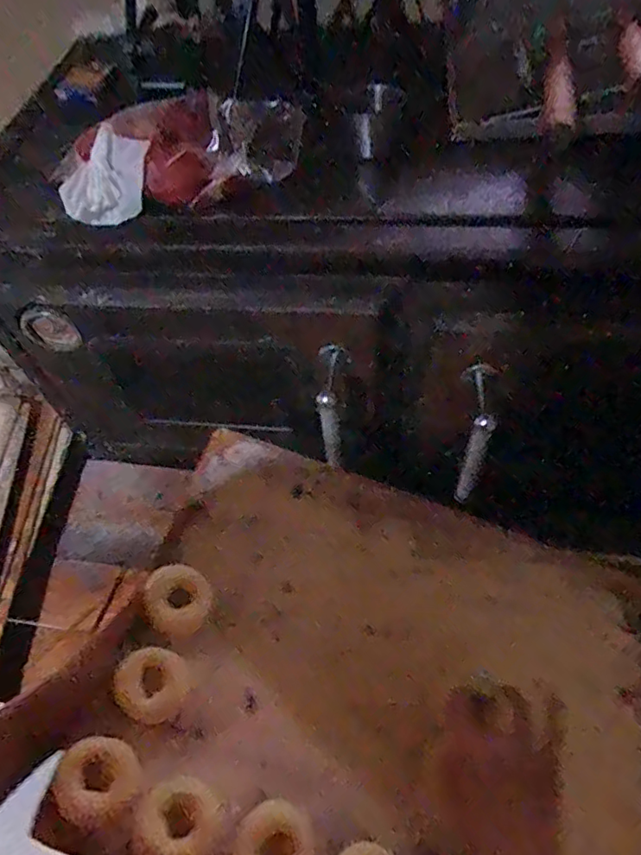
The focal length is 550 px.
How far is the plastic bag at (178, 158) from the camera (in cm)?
66.1
